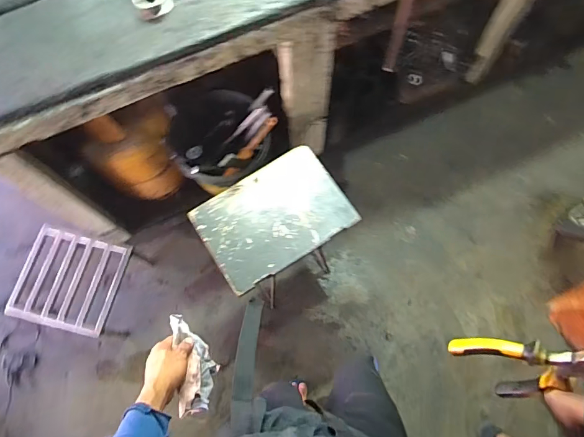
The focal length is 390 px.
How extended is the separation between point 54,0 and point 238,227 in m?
0.685

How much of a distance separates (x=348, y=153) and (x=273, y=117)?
560mm

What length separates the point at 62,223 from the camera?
4.752 feet

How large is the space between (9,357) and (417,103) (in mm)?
1932

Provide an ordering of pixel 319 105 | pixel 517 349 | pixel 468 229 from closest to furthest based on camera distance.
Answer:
1. pixel 517 349
2. pixel 319 105
3. pixel 468 229

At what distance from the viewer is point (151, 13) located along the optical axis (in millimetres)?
905

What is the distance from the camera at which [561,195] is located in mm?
1625

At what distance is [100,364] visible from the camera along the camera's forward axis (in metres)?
1.497

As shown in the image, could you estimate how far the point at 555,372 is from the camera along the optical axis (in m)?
0.408

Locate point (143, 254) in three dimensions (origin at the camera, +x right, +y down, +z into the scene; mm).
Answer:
(-590, 142, 1574)

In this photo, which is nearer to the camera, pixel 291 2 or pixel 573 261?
pixel 291 2

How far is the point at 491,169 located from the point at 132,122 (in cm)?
141.8

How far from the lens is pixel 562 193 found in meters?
1.625

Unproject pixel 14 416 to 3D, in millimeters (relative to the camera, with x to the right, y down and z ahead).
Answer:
(-1023, 730, 1456)

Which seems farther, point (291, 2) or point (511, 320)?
point (511, 320)

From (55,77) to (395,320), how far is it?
4.348ft

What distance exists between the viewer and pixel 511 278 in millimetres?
1577

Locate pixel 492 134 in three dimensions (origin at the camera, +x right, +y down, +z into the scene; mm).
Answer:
(864, -362, 1698)

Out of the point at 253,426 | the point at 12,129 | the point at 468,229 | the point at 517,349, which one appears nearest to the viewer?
the point at 517,349

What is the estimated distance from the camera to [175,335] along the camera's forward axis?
2.449ft

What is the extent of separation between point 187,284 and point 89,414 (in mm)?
567

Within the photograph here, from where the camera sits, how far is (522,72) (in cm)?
187.0

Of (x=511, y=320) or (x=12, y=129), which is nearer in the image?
(x=12, y=129)
